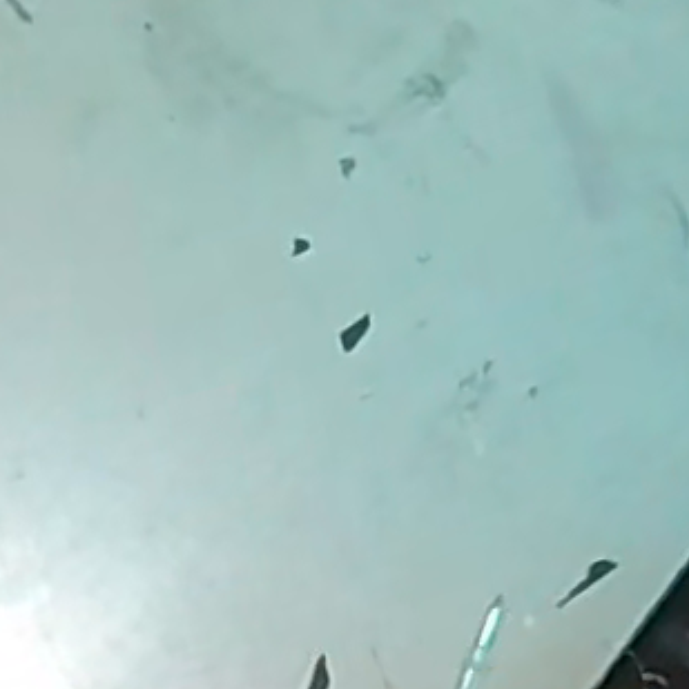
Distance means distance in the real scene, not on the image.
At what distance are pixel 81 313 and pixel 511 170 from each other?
0.134m

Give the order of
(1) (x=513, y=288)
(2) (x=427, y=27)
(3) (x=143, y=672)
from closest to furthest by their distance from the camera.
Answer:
1. (3) (x=143, y=672)
2. (1) (x=513, y=288)
3. (2) (x=427, y=27)

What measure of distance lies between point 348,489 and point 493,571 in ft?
0.148

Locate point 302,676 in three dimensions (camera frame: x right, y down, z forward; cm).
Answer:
(-1.1, 8.5, 33.4)

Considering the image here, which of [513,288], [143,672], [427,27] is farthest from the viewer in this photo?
[427,27]

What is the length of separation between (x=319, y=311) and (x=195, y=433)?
5.1 cm

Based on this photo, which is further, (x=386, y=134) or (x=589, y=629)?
(x=386, y=134)

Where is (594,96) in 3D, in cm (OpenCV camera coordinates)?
(7.8, -7.7, 41.8)

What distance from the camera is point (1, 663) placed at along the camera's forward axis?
0.338 m

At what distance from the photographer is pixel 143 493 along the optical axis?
35.8 centimetres

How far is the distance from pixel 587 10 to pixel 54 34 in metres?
0.168

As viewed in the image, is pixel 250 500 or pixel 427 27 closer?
pixel 250 500

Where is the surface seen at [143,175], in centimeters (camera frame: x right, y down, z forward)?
(-5.9, -5.0, 40.5)

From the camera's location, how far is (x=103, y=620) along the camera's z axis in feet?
1.126

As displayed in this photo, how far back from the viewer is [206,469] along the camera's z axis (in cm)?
36.1

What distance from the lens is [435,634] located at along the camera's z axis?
337mm

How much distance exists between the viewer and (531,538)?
1.149ft

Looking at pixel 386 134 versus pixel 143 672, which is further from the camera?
pixel 386 134

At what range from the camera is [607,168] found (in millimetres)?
408

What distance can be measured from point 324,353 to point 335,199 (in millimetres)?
51

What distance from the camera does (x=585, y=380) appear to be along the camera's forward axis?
0.371m

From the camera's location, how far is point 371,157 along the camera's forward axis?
408 mm

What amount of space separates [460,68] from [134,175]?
0.349 feet
